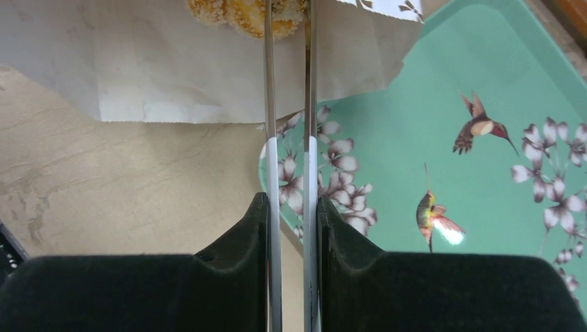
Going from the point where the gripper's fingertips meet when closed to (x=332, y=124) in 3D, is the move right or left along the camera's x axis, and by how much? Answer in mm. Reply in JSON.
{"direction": "right", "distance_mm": 32}

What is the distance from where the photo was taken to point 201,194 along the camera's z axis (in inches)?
10.53

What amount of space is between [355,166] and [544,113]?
0.659 ft

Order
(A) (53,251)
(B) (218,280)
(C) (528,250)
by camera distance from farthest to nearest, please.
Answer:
(C) (528,250) → (A) (53,251) → (B) (218,280)

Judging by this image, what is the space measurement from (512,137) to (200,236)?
0.311 m

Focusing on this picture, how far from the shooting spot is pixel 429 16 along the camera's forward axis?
0.291 metres

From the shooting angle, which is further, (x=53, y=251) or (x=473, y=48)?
(x=473, y=48)

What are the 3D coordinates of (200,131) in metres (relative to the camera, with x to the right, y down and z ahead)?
(-0.089, -0.034, 0.269)

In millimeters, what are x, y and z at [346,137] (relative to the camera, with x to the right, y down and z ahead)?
(44, -29, 276)

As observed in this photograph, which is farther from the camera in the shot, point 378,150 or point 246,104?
point 378,150

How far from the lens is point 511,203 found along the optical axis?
28.5cm

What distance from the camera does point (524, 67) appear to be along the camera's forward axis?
0.296 meters

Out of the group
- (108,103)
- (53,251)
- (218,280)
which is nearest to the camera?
(218,280)

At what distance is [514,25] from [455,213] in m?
0.198

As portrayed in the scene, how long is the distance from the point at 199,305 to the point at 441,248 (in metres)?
0.279

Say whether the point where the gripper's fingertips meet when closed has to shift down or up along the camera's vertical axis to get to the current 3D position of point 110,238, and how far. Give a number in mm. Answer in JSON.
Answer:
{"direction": "down", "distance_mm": 45}

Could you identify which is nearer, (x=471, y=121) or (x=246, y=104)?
(x=246, y=104)

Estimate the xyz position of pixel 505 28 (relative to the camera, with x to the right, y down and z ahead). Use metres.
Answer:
(0.208, -0.143, 0.297)

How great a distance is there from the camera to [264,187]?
0.264 metres

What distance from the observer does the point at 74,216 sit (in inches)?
10.13

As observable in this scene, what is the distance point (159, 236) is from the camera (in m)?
0.263

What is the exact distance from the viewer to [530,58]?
297 millimetres

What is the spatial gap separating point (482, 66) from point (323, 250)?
0.286 metres

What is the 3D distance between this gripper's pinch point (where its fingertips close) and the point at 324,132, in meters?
0.138

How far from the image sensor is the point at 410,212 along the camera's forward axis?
27.7 centimetres

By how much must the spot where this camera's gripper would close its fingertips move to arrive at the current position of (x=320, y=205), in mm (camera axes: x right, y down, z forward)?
(11, 0, -20)

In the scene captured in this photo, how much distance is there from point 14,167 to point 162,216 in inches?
5.22
